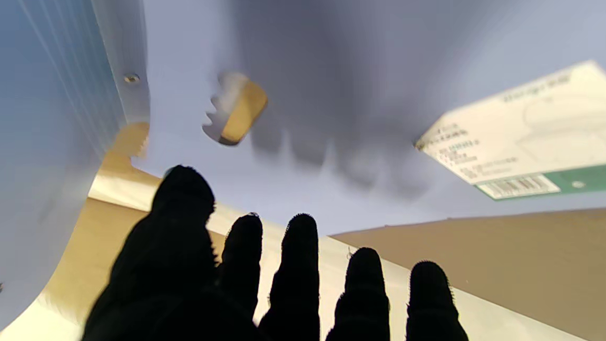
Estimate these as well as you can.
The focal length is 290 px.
Work out which of the spot at (397, 289) and the spot at (127, 186) is closer to the camera. The spot at (397, 289)
What is the direct line distance between the spot at (397, 289) and the spot at (127, 186) (mm)? 560 mm
Estimate the camera's range to the spot at (145, 200). (in mm) 573 mm
Depth estimate for the spot at (474, 332), please. (in mm) 426 mm
Give the range difference of the spot at (103, 189) relative to the spot at (555, 262). (in mm) 334 mm
What distance is the spot at (174, 58) from the camera at (mm)? 175 mm
